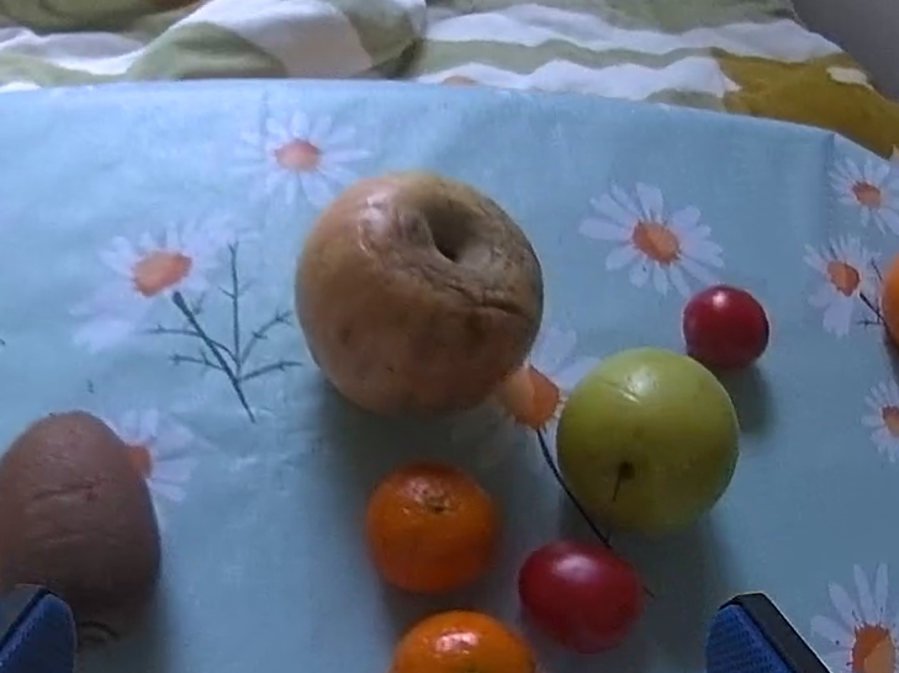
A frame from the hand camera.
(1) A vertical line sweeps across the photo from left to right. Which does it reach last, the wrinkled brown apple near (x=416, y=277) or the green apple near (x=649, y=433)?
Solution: The green apple
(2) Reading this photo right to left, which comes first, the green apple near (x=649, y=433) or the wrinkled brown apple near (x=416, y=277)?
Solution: The green apple
